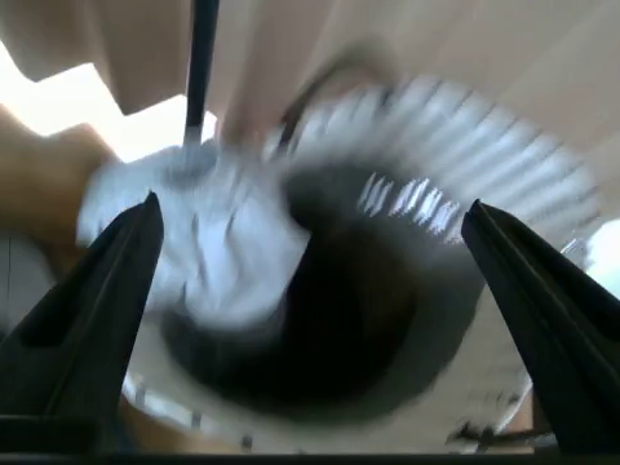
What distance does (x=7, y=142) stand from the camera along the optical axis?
2.308 feet

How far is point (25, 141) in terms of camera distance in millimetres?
712

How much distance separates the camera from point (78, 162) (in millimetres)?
731

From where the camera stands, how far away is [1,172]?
27.15 inches

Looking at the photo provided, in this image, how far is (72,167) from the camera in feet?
2.386
